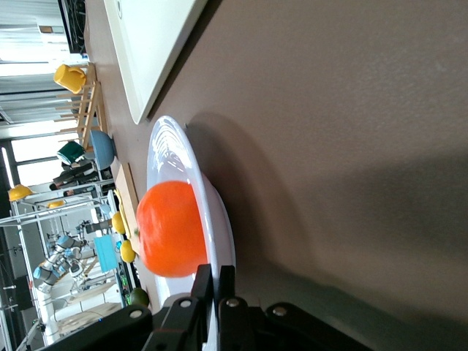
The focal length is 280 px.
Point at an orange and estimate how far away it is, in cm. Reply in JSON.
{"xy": [172, 251], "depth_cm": 18.3}
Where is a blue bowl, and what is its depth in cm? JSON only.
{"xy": [103, 144], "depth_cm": 90.2}
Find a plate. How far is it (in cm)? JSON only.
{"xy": [171, 156], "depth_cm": 23.7}
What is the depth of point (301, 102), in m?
0.127
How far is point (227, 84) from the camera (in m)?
0.183
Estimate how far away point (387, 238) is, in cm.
10.3
